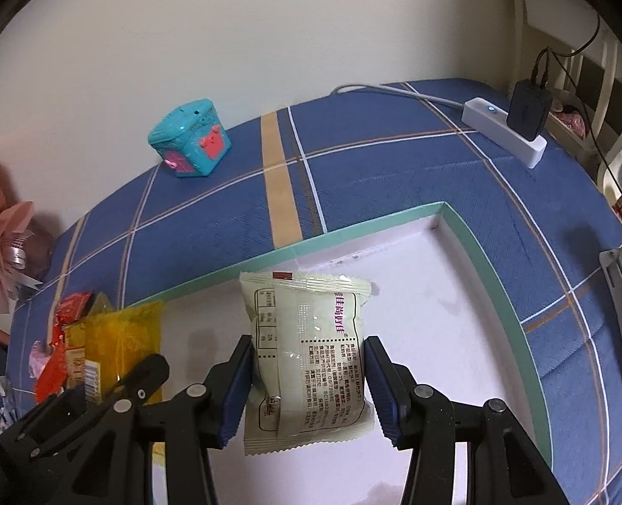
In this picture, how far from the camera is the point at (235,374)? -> 8.1 centimetres
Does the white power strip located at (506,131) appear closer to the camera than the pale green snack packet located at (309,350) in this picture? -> No
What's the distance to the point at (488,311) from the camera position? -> 14.8 centimetres
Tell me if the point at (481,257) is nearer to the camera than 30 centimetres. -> Yes
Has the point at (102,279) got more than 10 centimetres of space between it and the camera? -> Yes
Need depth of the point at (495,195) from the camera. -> 20.3 centimetres
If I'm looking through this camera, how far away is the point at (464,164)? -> 23.0 centimetres
